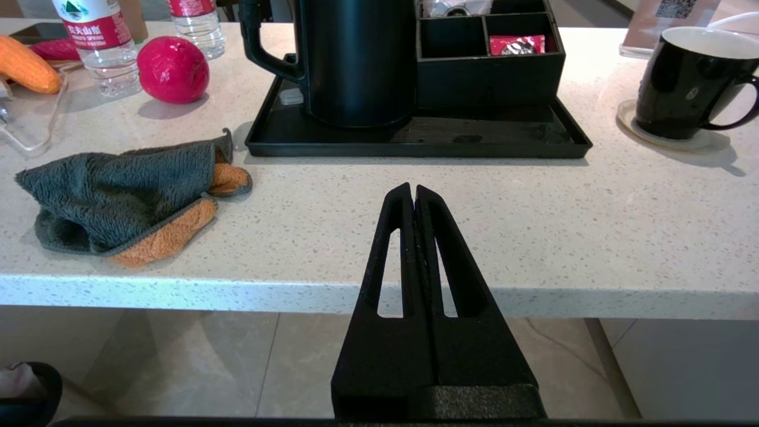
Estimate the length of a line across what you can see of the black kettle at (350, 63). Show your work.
Actual size: about 17.2 cm
Edge pixels: (256, 63), (415, 63)
Size in pixels = 415 - 256 = 159 px
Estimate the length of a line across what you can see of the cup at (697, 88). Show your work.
Actual size: about 11.6 cm
Edge pixels: (697, 27), (697, 131)
Size in pixels = 131 - 27 = 104 px
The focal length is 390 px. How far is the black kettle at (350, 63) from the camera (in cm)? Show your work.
Depth = focal length * actual size / size in pixels = 390 * 17.2 / 159 = 42.2 cm
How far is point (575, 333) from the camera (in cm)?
120.1
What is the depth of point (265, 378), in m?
1.120
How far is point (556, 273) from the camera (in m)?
0.300
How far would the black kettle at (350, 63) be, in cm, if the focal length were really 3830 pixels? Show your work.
Depth = focal length * actual size / size in pixels = 3830 * 17.2 / 159 = 414.3 cm
